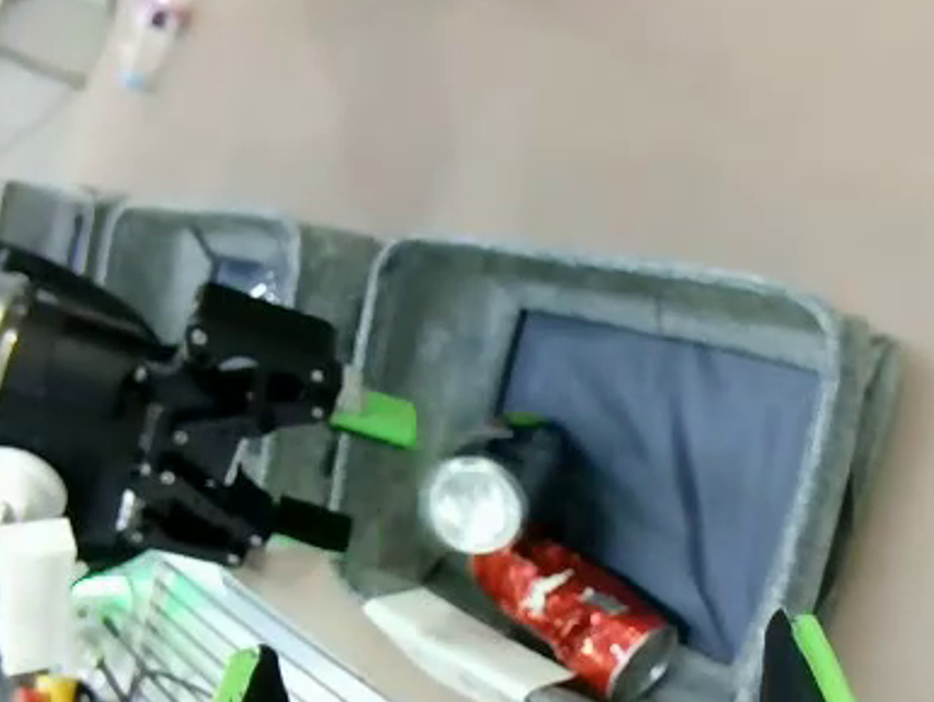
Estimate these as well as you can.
length the crushed red can at (594, 618) please
I need it in cm. Round it. Number only.
11
What does the crushed red can at (594, 618) measure across? I need it in cm. Round it. Number only.
5
Guess how far the crushed red can at (594, 618) is from the lens. I need it in cm. Round it. Number only.
46
